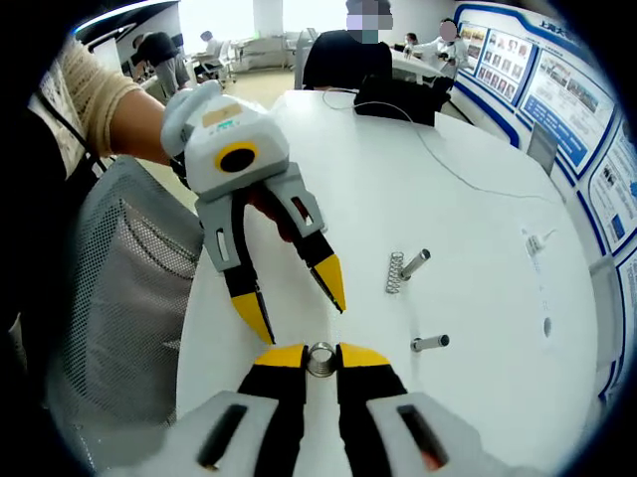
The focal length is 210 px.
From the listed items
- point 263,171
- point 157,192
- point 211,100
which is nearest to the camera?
point 211,100

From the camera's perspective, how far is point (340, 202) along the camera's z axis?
29.0 centimetres

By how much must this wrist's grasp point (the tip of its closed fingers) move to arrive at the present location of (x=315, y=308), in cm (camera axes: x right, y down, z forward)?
(-1.2, 0.6, 9.1)

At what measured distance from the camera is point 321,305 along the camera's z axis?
0.718ft

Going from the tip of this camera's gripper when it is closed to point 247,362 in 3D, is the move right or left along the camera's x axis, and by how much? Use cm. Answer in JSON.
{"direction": "left", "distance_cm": 8.2}

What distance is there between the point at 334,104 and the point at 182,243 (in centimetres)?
48.5

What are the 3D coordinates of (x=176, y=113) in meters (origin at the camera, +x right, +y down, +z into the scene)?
(-0.090, -0.082, 0.087)

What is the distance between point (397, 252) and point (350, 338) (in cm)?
12.0

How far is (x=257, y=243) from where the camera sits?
0.825ft

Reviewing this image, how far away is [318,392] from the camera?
0.173 metres

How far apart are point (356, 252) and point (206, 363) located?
219mm

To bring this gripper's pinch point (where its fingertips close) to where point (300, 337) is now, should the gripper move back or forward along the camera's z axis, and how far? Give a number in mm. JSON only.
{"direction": "forward", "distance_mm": 75}

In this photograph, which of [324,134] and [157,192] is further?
[324,134]

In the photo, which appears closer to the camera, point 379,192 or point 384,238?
point 384,238

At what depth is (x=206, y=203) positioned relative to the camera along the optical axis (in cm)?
14.6

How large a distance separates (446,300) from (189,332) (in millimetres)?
312

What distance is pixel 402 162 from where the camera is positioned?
34.8 centimetres

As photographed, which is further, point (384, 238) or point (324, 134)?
point (324, 134)

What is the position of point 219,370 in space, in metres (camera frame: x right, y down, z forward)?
(-0.110, 0.133, 0.175)

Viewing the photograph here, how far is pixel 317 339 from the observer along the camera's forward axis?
0.201m

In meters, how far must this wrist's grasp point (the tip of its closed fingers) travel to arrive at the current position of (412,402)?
0.082

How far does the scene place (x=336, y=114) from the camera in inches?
16.89

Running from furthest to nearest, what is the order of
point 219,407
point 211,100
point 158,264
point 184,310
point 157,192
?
point 184,310 → point 158,264 → point 157,192 → point 211,100 → point 219,407

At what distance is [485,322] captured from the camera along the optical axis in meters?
0.208

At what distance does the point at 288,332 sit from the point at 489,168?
0.577 meters

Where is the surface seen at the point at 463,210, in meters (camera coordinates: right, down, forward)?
(0.243, -0.061, 0.300)

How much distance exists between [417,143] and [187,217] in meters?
0.458
